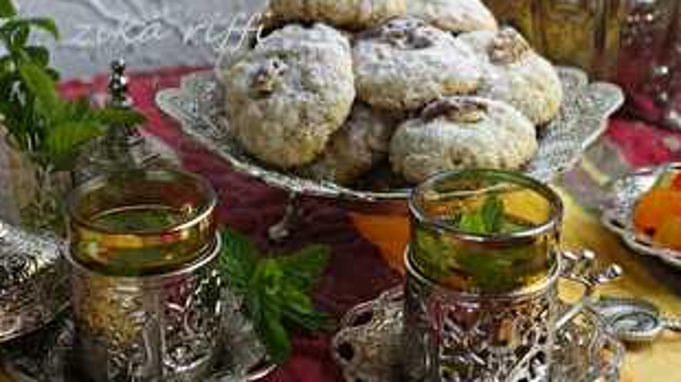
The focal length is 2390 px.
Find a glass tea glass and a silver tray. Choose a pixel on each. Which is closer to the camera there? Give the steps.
Glass tea glass: at (484, 231), depth ≈ 93.4 cm
Silver tray: at (543, 165), depth ≈ 104.4 cm
Depths: 93.4 < 104.4
Closer to the camera: glass tea glass
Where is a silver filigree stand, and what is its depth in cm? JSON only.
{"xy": [488, 334], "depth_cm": 91.9}
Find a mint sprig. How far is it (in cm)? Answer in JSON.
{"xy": [18, 73], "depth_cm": 104.2}
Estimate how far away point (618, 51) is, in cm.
118.7
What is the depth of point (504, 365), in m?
0.93
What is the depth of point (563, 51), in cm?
119.3
